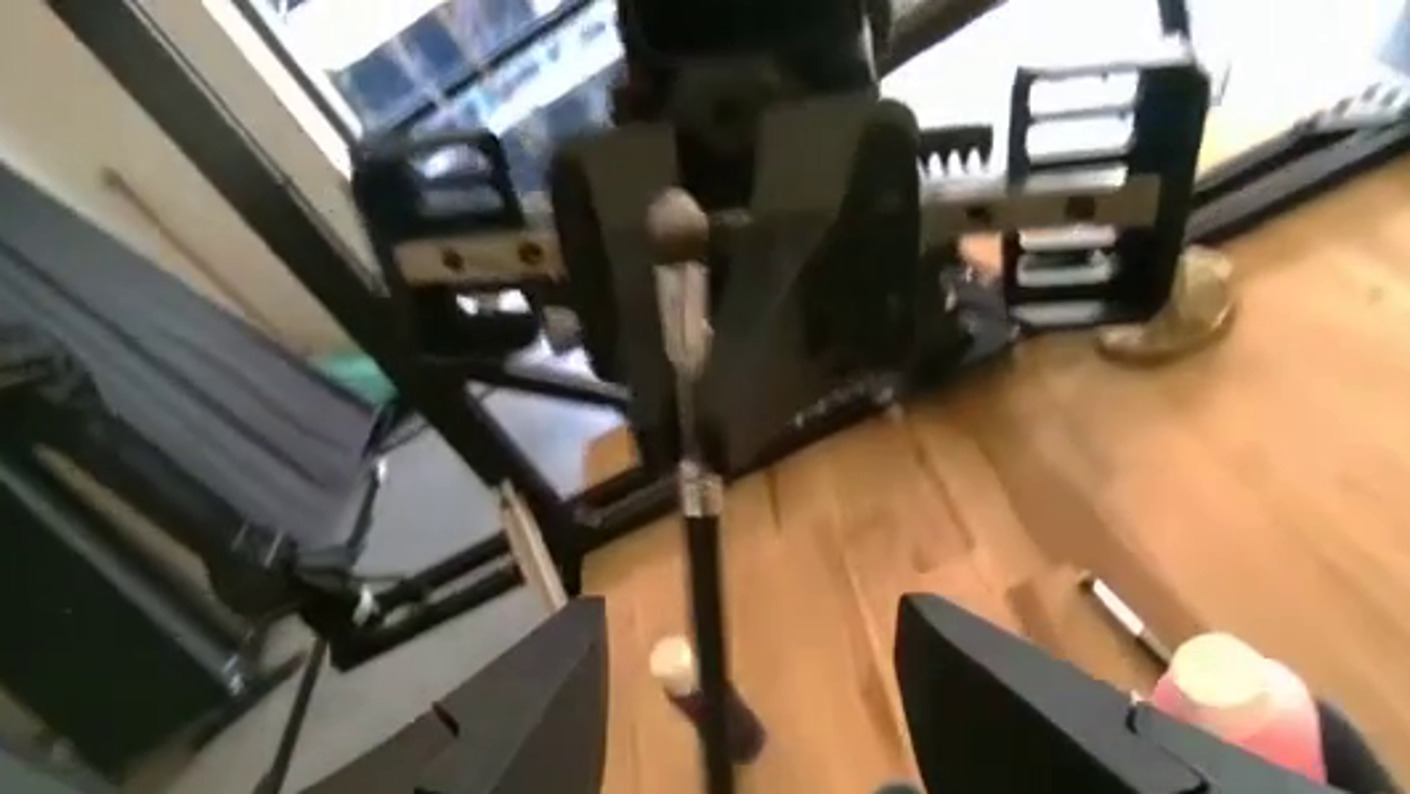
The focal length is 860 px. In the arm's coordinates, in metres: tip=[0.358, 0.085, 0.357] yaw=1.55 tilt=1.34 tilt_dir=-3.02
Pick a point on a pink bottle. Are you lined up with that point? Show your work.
Pink bottle: pixel (1228, 689)
Spot straight below the gripper: below the picture
Gap right in the picture ≈ 0.067 m
Gap up in the picture ≈ 0.100 m
Picture right, in the arm's axes = (cos(yaw), sin(yaw)) = (cos(1.55), sin(1.55)) = (0.021, 1.000)
Picture up, in the arm's axes = (-sin(yaw), cos(yaw)) = (-1.000, 0.021)
Move = gap right × picture right + gap up × picture up = 0.067 × (0.021, 1.000) + 0.100 × (-1.000, 0.021) = (-0.099, 0.069) m
Goal = tip + move = (0.358, 0.085) + (-0.099, 0.069) = (0.259, 0.154) m
Length of the move = √((-0.099)² + 0.069²) = 0.121 m
Lined up (within 0.02 m)? 0.121 ≥ 0.02, so no
